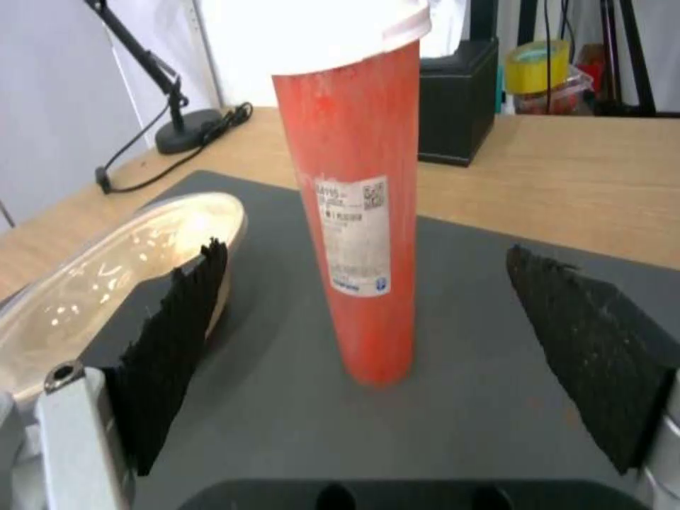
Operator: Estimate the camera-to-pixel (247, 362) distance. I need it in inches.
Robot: ~11 in
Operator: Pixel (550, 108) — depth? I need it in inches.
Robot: ~28 in
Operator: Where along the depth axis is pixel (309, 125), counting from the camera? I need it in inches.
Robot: ~6 in
